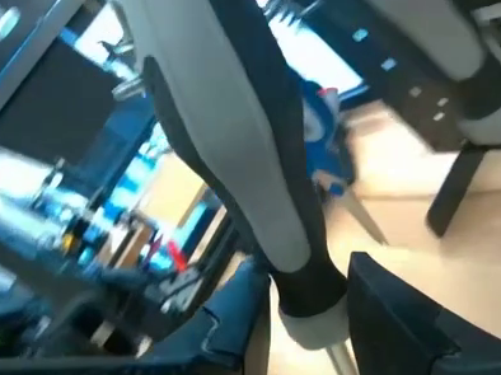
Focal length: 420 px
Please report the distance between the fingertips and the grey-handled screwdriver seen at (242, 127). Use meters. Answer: about 0.049m
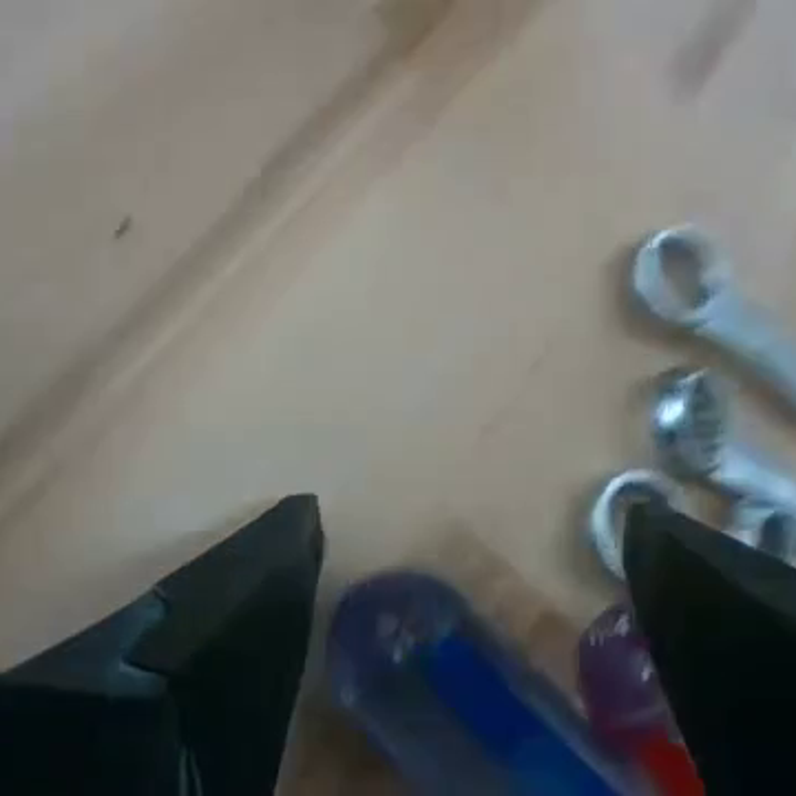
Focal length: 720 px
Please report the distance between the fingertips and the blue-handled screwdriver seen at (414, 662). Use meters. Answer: about 0.022m
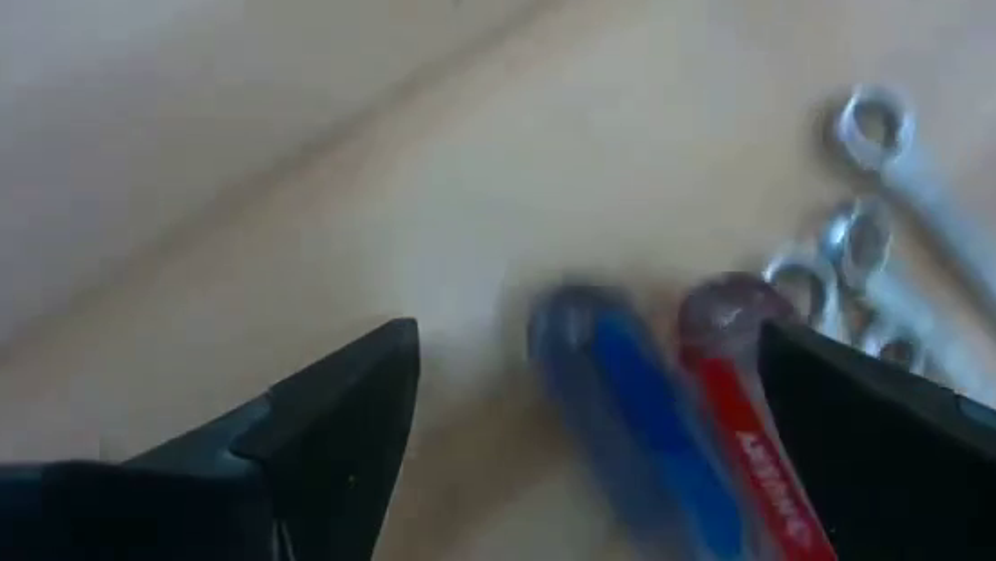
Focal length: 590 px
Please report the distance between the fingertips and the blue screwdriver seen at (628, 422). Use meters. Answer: about 0.017m
